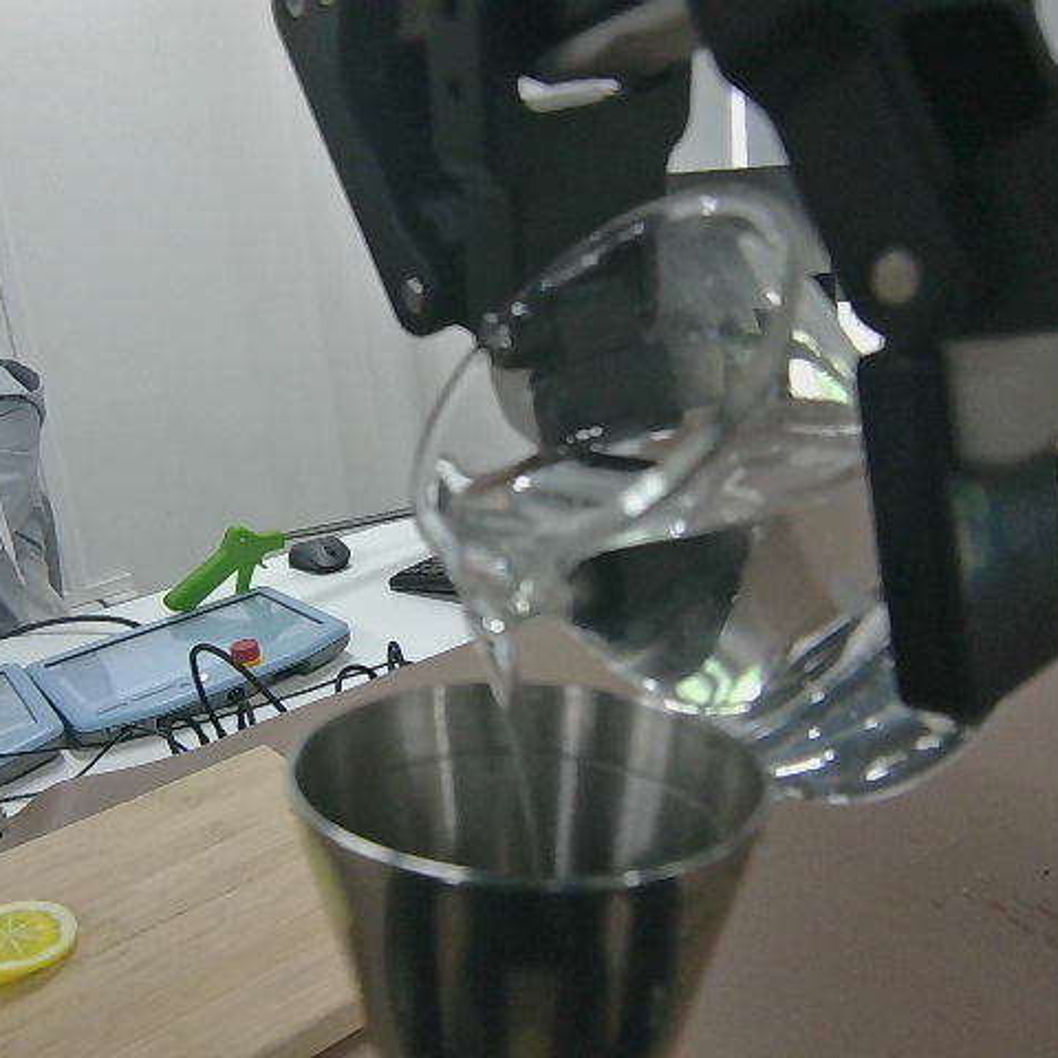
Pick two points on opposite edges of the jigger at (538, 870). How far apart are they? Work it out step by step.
Actual span: about 6.6 cm
Endpoints: (314, 870), (741, 870)
Span in pixels = 741 - 314 = 427 px
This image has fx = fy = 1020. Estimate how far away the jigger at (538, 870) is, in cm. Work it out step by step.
Depth = focal length * actual span / span in pixels = 1020 * 6.6 / 427 = 15.8 cm
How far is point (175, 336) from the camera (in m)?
2.695
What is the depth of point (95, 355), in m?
2.586
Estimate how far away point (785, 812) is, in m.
0.547
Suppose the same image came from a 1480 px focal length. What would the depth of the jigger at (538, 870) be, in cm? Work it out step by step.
Depth = focal length * actual span / span in pixels = 1480 * 6.6 / 427 = 22.9 cm
